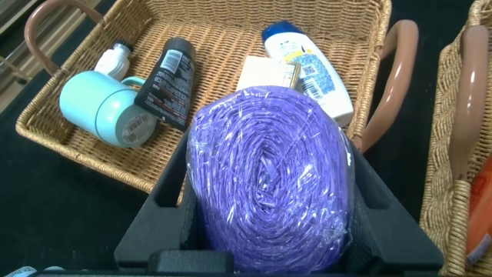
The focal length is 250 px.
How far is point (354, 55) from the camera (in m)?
0.330
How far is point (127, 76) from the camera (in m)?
0.397
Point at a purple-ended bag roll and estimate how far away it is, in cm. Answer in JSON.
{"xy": [269, 154], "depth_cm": 8.4}
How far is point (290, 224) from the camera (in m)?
0.077
